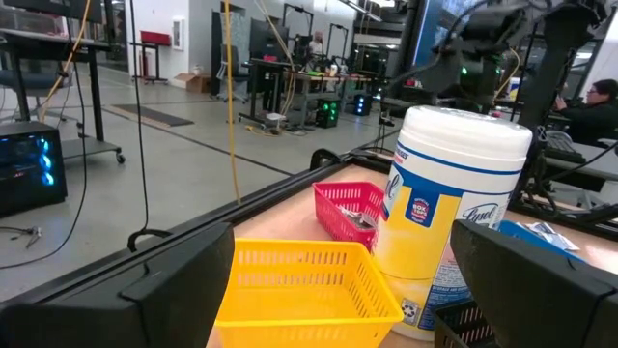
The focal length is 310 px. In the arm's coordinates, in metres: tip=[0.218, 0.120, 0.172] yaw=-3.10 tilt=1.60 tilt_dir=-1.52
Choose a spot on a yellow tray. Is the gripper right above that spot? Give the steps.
Yellow tray: pixel (310, 299)
Where the gripper would land: below the picture
Error right in the picture ≈ 0.011 m
Error up in the picture ≈ 0.177 m
Picture right, in the arm's axes = (cos(yaw), sin(yaw)) = (cos(-3.10), sin(-3.10)) = (-0.999, -0.042)
Picture up, in the arm's axes = (-sin(yaw), cos(yaw)) = (0.042, -0.999)
Move = error right × picture right + error up × picture up = 0.011 × (-0.999, -0.042) + 0.177 × (0.042, -0.999) = (-0.004, -0.177) m
Target = tip + move = (0.218, 0.120) + (-0.004, -0.177) = (0.214, -0.057) m
Distance to move = √((-0.004)² + (-0.177)²) = 0.177 m
Lined up (within 0.02 m)? 0.177 ≥ 0.02, so no
